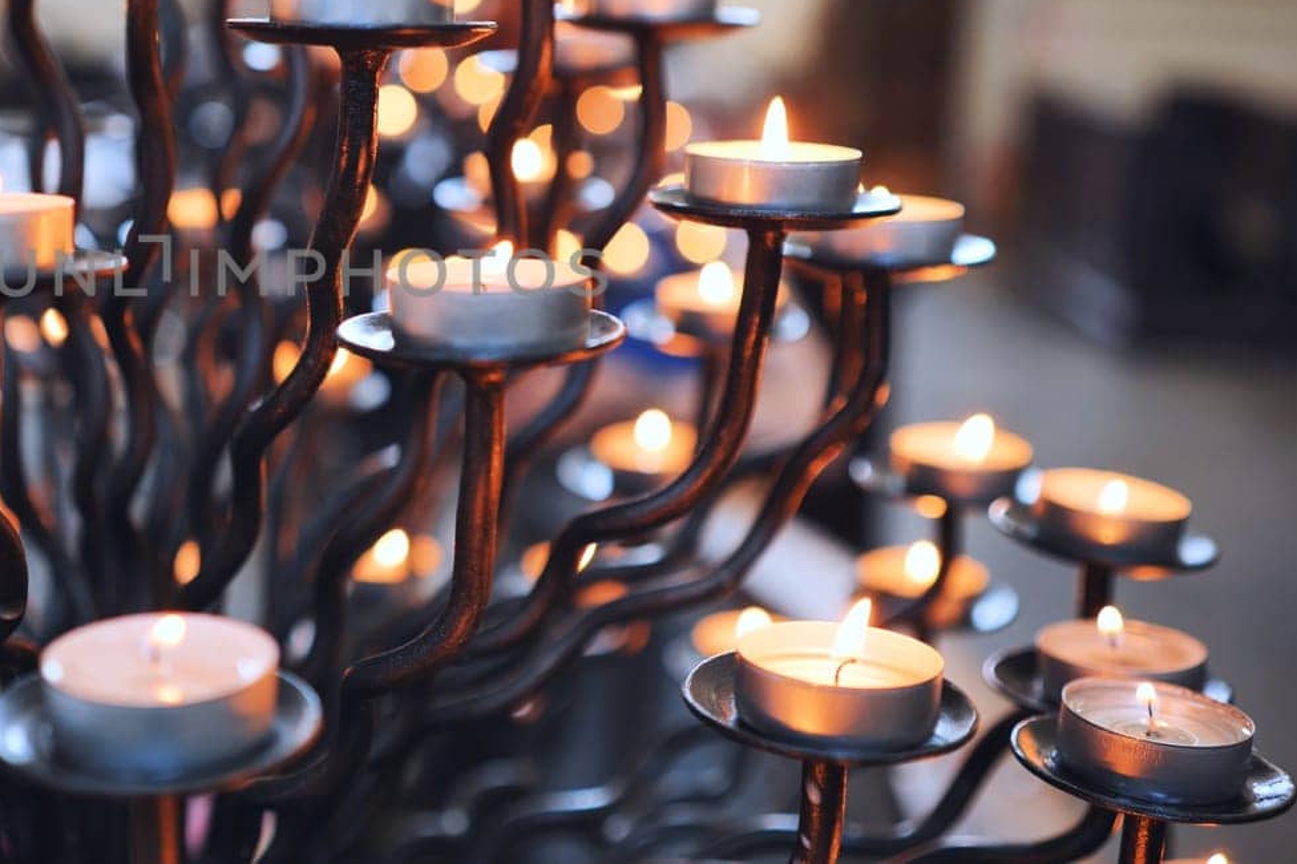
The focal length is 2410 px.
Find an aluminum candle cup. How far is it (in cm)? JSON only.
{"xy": [161, 693], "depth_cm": 39.5}
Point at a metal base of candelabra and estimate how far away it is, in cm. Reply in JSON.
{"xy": [69, 775], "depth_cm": 39.2}
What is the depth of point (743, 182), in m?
0.479
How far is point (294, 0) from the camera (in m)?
0.462
